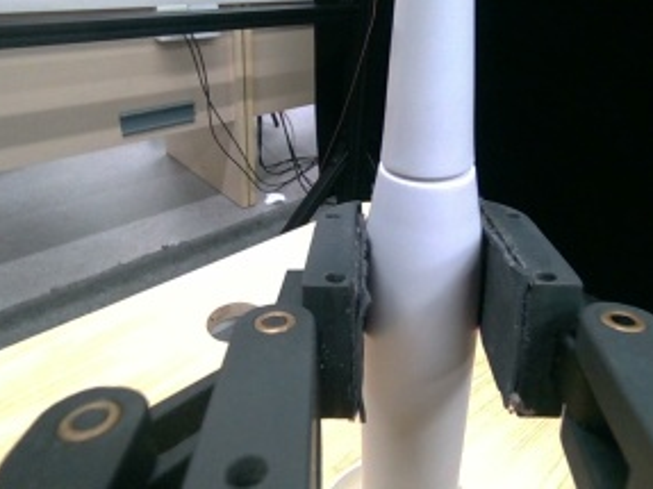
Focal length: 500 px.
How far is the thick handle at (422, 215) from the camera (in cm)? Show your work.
Real span ≈ 2.0 cm
Edge pixels: (369, 214), (479, 217)
Apparent span = √((479 − 369)² + (217 − 214)²) = 110 px
Distance = focal length × real span ÷ apparent span = 500 × 2.0 ÷ 110 = 9.1 cm
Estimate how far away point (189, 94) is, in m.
1.41
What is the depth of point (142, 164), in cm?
191.3
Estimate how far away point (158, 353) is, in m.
0.38
